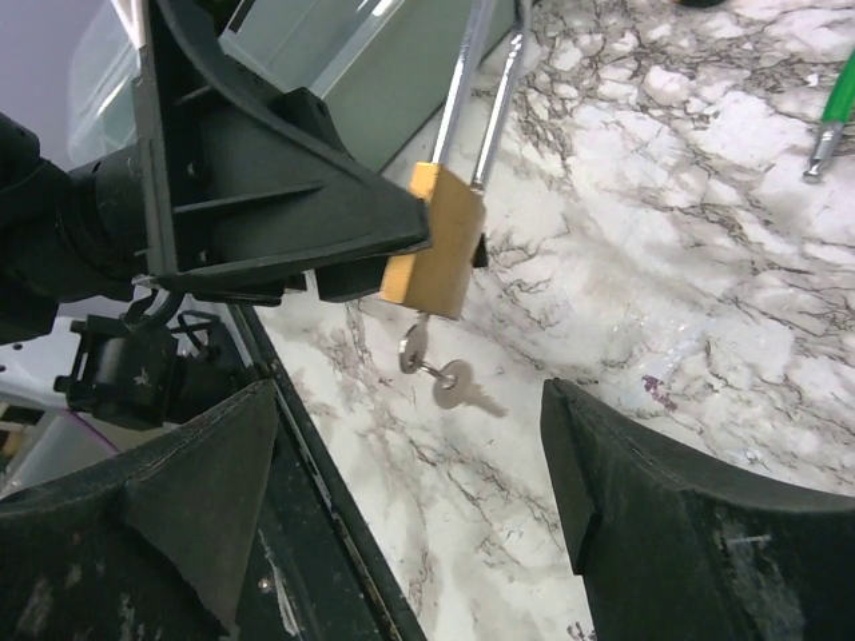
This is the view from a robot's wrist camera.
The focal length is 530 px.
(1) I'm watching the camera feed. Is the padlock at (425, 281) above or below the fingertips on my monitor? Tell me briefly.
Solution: The padlock at (425, 281) appears above the fingertips in the photo.
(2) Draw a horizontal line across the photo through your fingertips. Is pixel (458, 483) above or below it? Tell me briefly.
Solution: In the photo, pixel (458, 483) is below the fingertips.
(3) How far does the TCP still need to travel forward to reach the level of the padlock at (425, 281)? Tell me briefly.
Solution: The approach depth from the fingertips to the padlock at (425, 281) is about 3.7 centimeters.
